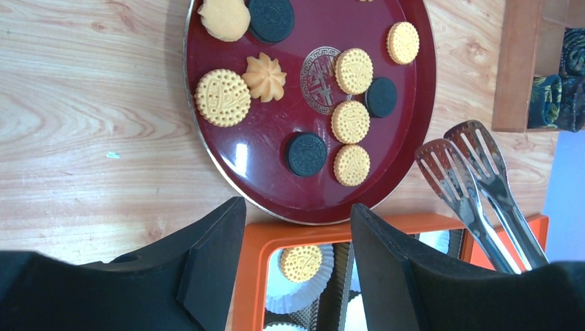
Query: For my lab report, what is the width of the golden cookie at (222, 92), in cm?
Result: Approximately 4.7cm.
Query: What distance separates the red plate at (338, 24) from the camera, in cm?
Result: Approximately 31.5cm.
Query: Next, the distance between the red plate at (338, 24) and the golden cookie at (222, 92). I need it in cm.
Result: Approximately 15.2cm.
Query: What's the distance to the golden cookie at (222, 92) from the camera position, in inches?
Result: Approximately 9.9in.
